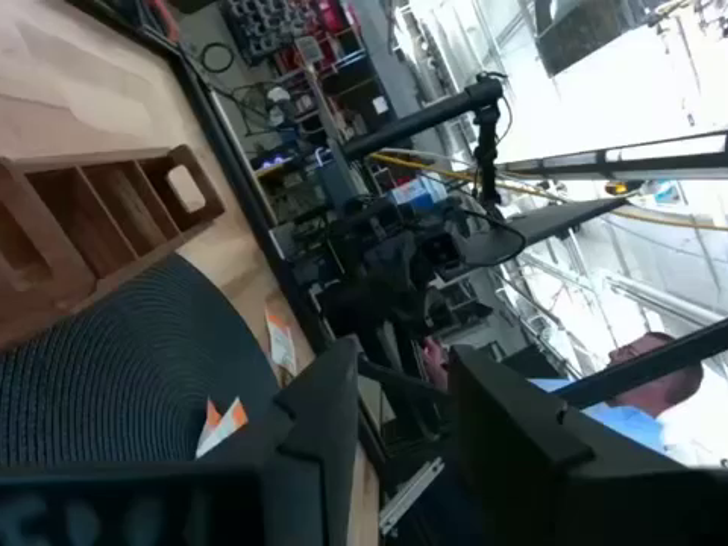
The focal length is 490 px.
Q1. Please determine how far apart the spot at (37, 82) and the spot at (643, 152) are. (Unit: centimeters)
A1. 338.8 cm

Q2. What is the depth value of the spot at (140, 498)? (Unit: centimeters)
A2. 3.5 cm

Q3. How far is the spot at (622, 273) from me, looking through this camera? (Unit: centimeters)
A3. 386.0 cm

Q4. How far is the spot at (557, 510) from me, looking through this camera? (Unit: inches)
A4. 2.4 in

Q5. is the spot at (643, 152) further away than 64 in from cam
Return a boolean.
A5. True

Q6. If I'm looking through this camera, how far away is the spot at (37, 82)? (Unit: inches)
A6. 11.0 in

